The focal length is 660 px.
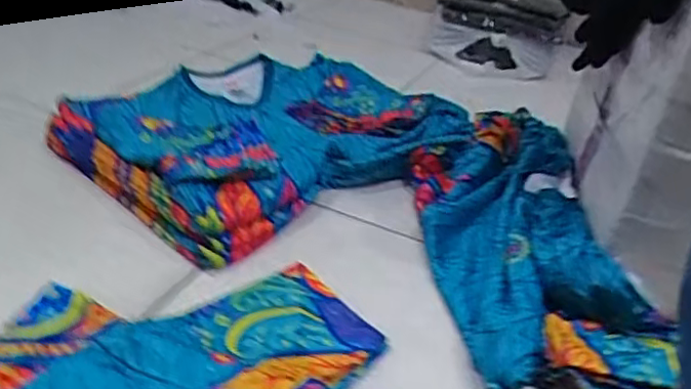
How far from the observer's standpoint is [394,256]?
0.819m

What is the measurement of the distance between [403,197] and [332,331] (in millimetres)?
291

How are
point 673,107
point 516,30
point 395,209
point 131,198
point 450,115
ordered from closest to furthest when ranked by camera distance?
point 673,107 → point 131,198 → point 395,209 → point 450,115 → point 516,30

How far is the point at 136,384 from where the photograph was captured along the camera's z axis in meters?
0.583

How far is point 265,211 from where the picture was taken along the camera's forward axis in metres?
0.791

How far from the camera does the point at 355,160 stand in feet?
2.994

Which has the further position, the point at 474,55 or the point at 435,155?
the point at 474,55

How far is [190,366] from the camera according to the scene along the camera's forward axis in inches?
23.68

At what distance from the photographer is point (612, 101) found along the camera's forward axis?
0.883 m

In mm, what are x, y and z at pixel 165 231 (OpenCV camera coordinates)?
(-211, 44, 777)

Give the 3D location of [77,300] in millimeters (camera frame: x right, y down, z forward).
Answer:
(-258, 102, 637)

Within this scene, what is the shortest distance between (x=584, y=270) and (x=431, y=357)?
0.622 feet

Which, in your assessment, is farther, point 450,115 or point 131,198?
point 450,115

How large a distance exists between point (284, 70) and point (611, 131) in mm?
522

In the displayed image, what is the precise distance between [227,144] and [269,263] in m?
0.203

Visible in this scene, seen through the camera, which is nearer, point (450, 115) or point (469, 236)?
point (469, 236)

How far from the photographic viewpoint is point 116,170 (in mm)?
810

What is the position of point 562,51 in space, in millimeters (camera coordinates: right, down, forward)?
(518, -342, 1585)

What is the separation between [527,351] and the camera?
636mm

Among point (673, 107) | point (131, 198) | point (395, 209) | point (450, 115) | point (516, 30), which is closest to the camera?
point (673, 107)

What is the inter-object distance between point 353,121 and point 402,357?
0.437m

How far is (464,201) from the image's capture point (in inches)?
35.70

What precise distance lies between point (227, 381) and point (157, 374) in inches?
2.44
